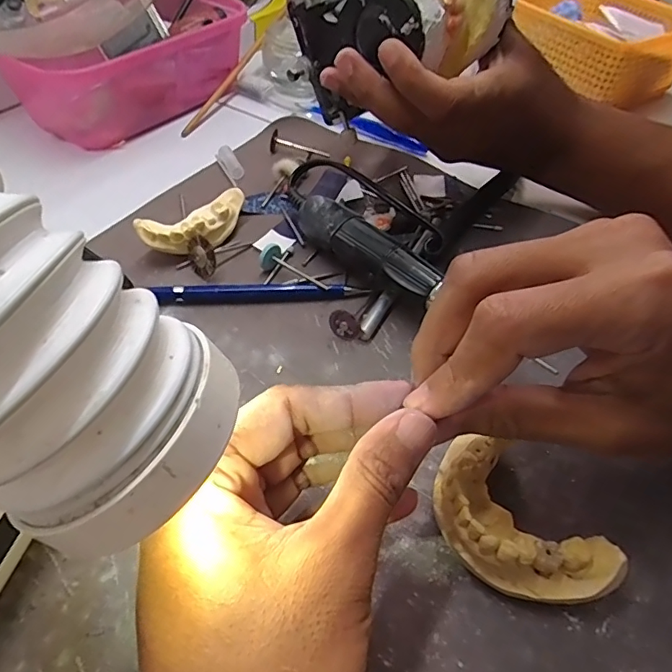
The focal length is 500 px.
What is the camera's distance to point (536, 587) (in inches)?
7.34

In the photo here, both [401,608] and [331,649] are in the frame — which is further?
[401,608]

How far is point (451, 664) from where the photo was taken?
18.0cm

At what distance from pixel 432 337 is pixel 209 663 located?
0.109 m

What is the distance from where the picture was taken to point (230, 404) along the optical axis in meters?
0.128

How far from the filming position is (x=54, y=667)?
0.174 meters

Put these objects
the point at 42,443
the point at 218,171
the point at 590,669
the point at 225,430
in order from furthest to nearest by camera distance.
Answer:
the point at 218,171 > the point at 590,669 > the point at 225,430 > the point at 42,443

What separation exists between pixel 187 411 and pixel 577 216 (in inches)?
13.73

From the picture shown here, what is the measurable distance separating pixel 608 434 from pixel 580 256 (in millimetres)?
56

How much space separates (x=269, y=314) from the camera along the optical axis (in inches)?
11.20

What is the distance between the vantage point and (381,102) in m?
0.268

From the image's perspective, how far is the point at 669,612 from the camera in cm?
19.5

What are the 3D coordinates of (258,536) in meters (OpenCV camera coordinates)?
(-0.021, 0.054, 0.136)

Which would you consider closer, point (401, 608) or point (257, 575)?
point (257, 575)

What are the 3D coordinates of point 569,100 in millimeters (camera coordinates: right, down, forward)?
(141, -142, 305)

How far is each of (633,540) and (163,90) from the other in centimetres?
42.7

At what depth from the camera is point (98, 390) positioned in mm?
101

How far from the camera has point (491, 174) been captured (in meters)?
0.362

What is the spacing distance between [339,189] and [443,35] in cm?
12.4

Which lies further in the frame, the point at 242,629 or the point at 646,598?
the point at 646,598

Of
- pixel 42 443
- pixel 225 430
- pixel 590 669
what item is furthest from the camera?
pixel 590 669

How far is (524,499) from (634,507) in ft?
0.159

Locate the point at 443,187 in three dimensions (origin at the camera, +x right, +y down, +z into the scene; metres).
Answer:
(0.078, -0.109, 0.370)
